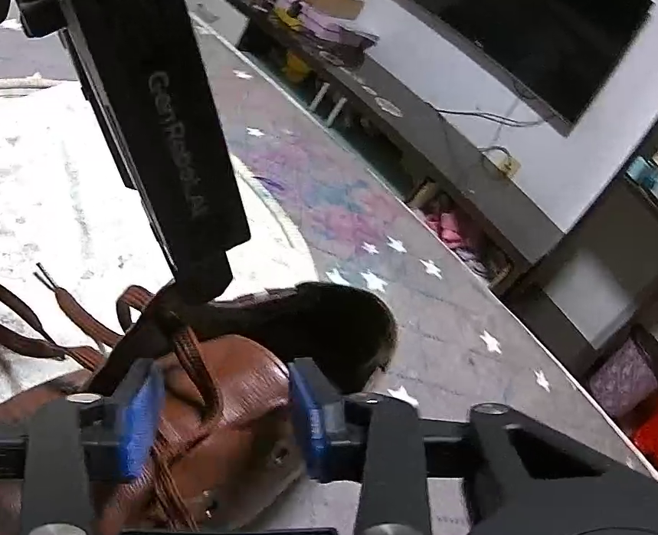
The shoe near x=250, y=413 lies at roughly 17.8 centimetres from the camera.
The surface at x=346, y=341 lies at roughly 28.3 centimetres from the camera.
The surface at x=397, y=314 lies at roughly 44.0 centimetres from the camera.
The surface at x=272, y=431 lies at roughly 18.0 centimetres from the camera.
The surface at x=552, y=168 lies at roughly 217.9 centimetres from the camera.
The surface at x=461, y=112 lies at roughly 236.1 centimetres from the camera.
